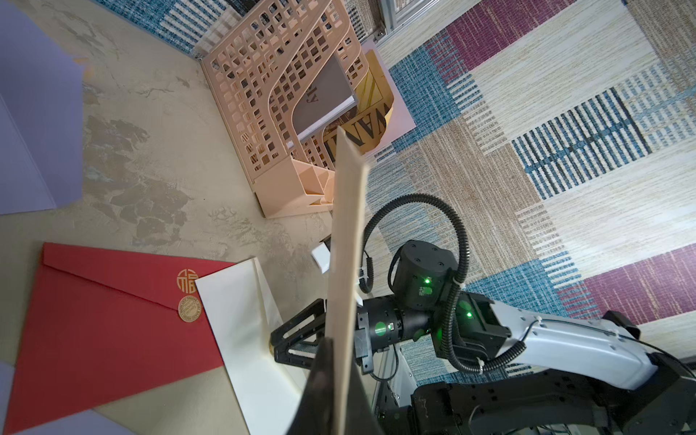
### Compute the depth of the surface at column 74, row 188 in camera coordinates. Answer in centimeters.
That's 20.9 centimeters.

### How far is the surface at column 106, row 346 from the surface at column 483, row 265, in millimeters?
726 millimeters

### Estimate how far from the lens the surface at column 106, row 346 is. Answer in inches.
Roughly 7.3 inches.

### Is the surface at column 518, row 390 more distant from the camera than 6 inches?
yes

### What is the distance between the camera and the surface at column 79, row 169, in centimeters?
I'd say 21.6 centimeters.

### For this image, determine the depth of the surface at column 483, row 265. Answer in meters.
The surface at column 483, row 265 sits about 0.640 meters away.

